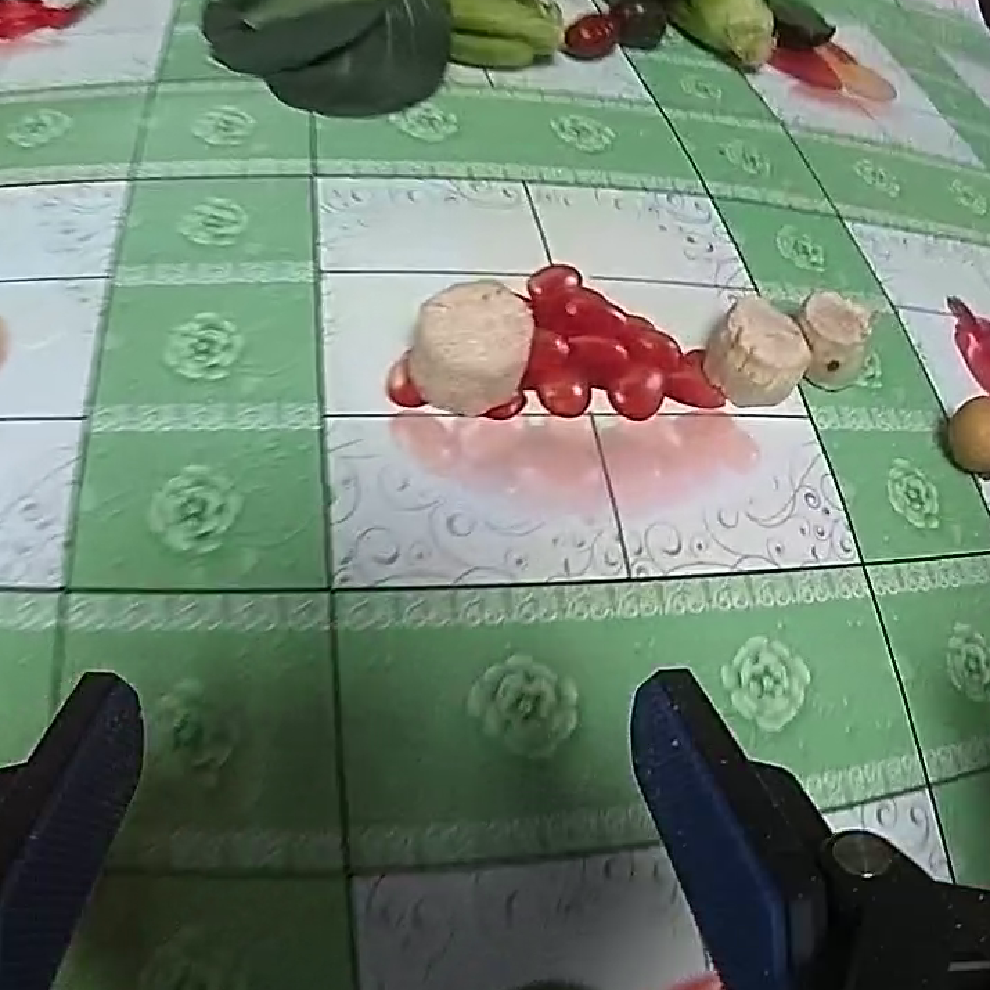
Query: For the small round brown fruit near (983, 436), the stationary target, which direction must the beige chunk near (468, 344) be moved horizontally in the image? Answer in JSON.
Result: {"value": "right"}
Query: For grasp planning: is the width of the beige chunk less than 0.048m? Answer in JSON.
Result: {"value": true}
